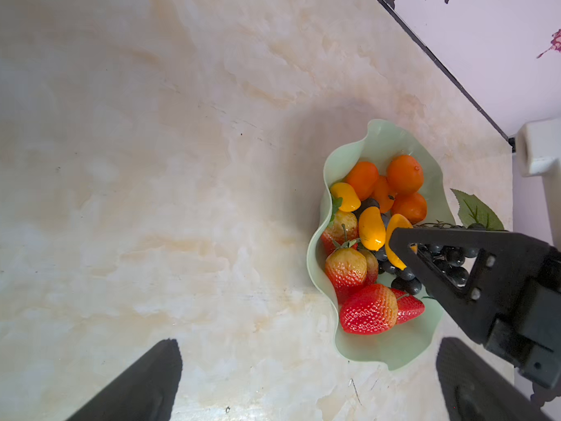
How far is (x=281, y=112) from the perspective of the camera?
0.900 ft

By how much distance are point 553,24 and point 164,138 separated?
62.0 centimetres

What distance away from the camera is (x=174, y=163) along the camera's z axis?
22.0cm

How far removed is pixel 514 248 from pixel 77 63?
0.963ft

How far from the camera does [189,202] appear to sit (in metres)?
0.23

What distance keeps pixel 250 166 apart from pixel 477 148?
0.52 m

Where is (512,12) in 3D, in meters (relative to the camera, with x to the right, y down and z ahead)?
(0.376, -0.300, 0.398)

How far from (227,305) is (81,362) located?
0.10 meters

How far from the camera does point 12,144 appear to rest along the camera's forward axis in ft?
0.57

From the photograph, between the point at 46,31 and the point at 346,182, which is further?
the point at 346,182

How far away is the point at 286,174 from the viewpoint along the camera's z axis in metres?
0.27

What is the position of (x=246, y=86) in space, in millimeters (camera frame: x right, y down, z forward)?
(-30, -108, 255)

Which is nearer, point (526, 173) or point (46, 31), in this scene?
point (526, 173)

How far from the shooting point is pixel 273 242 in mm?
263

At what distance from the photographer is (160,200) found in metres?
0.21

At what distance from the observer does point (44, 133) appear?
18.2 centimetres

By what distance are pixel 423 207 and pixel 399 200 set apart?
29mm

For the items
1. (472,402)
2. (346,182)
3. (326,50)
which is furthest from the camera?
(326,50)

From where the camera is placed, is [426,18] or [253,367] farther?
[426,18]

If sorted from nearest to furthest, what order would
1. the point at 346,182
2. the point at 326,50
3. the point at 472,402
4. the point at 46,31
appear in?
the point at 472,402, the point at 46,31, the point at 346,182, the point at 326,50

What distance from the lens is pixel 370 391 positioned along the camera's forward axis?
323 millimetres

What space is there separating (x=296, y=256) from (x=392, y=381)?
0.21 meters

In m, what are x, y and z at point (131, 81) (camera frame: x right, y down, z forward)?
(-0.106, -0.087, 0.207)
